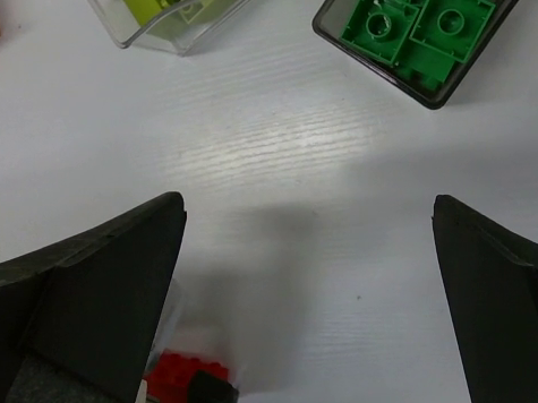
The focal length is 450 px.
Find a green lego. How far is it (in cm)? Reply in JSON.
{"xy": [453, 18], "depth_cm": 22.7}
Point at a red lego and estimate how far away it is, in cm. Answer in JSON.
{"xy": [169, 378], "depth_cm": 30.2}
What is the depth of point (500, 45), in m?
0.27
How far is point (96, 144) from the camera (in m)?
0.34
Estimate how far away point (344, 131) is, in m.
0.29
